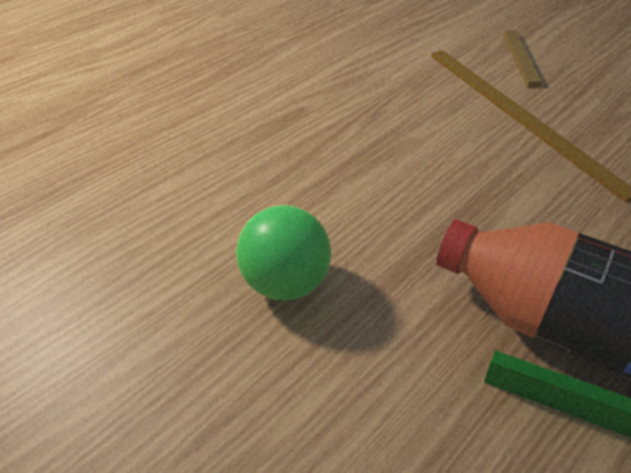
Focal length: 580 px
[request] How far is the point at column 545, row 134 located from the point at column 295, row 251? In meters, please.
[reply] 0.259
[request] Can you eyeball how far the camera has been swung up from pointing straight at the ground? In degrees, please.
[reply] 45
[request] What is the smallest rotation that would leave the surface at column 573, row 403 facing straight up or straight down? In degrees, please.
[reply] 90
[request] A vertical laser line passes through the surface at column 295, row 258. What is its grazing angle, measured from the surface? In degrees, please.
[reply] 38
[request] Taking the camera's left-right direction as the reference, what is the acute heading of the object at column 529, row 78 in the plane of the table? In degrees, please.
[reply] 89
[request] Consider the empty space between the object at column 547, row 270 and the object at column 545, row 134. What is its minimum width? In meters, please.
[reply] 0.103
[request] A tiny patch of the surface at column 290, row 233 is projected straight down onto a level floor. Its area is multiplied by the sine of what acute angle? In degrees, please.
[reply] 67
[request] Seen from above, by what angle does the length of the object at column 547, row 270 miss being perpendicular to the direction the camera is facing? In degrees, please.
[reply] 32
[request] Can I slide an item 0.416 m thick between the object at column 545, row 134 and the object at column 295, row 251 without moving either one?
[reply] No
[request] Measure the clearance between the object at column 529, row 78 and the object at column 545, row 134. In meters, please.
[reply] 0.030
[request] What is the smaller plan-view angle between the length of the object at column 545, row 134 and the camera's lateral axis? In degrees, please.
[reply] 63
